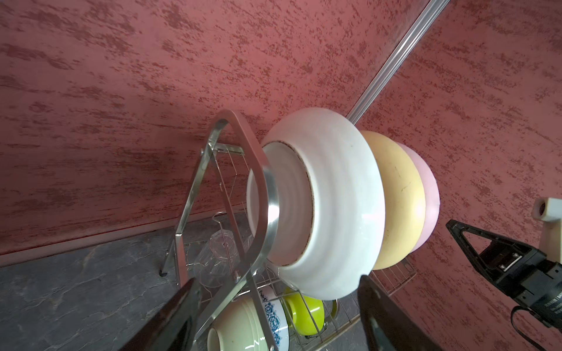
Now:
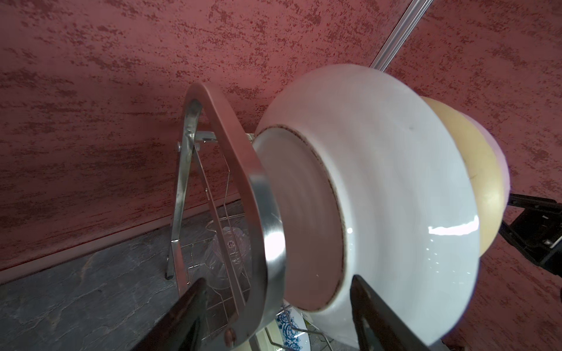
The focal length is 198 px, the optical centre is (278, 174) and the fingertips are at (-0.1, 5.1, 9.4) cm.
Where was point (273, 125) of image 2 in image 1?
[274, 140]
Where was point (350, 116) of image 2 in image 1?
[320, 137]
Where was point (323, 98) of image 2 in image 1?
[305, 126]
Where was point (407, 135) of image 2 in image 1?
[349, 150]
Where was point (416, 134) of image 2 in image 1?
[354, 149]
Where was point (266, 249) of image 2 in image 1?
[269, 214]
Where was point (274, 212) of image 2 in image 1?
[275, 193]
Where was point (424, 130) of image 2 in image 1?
[358, 148]
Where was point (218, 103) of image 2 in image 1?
[241, 121]
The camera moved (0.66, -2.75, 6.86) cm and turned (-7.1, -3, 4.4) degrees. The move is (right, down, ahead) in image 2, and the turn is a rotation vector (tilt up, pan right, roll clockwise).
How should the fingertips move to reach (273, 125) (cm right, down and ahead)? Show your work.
Match in image 1: (274, 140)
Lens distortion: small, but non-square pixels can throw off triangulation
Estimated depth ≈ 14.0 cm
Right of the camera ≈ -0.3 cm
Down from the camera ≈ -3.2 cm
From the fingertips = (right, down, depth) - fingertips = (-0.3, -3.2, 14.0) - (-0.1, 5.1, 9.4) = (-0.2, -8.3, 4.6) cm
Between the fingers? no
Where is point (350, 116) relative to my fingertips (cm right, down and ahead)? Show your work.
Match in image 1: (320, 137)
Lens distortion: small, but non-square pixels can throw off triangulation
Estimated depth ≈ 10.4 cm
Right of the camera = (x - centre x) · depth / focal length = (350 - 278) · 10.4 / 198 = 3.8 cm
Down from the camera = (y - centre y) · depth / focal length = (116 - 174) · 10.4 / 198 = -3.0 cm
From the fingertips = (right, down, depth) - fingertips = (3.8, -3.0, 10.4) - (-0.1, 5.1, 9.4) = (3.9, -8.1, 1.0) cm
Between the fingers? no
